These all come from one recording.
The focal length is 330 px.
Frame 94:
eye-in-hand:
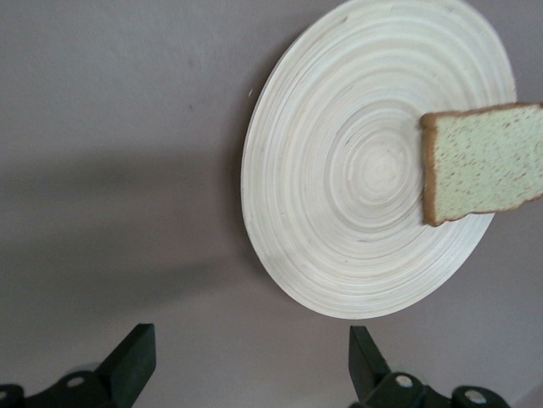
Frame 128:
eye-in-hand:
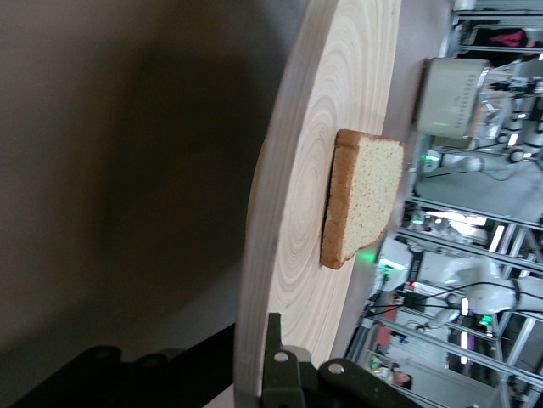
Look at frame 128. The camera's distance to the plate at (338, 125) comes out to 22 cm.
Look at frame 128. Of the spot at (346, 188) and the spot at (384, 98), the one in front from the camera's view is the spot at (346, 188).
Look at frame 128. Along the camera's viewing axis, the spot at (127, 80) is 13 cm out.
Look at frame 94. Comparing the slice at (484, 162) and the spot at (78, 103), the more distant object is the slice at (484, 162).
